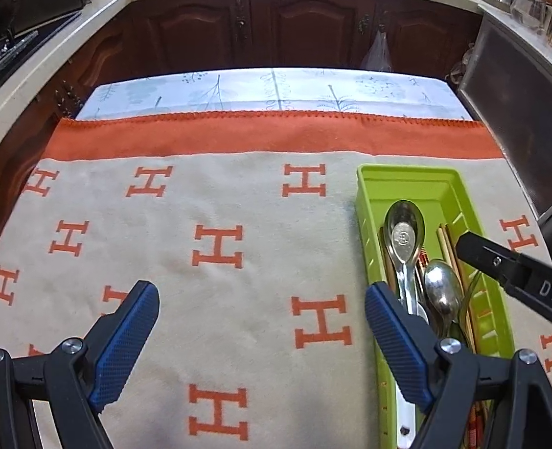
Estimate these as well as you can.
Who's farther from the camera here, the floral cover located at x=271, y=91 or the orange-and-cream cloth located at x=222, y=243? The floral cover
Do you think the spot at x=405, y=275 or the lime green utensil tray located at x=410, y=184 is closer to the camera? The spot at x=405, y=275
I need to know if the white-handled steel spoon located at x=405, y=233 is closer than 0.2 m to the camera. Nope
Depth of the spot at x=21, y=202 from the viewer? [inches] 11.1 in
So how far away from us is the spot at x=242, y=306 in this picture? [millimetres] 239 mm
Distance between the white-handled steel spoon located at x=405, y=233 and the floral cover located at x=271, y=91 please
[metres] 0.280 m
